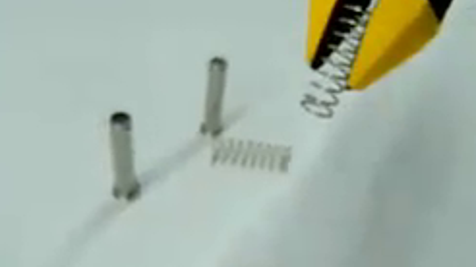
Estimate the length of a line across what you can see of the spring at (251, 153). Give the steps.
Real span ≈ 5.0 cm
Edges: (214, 150), (289, 158)
Span in pixels = √((289 − 214)² + (158 − 150)²) = 75 px
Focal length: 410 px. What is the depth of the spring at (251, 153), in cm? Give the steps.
Depth = focal length × real span ÷ span in pixels = 410 × 5.0 ÷ 75 = 27.3 cm
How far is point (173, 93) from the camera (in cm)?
31.9
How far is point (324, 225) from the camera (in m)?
0.235
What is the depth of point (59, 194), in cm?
22.8
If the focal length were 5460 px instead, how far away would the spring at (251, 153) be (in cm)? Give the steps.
Depth = focal length × real span ÷ span in pixels = 5460 × 5.0 ÷ 75 = 364.0 cm
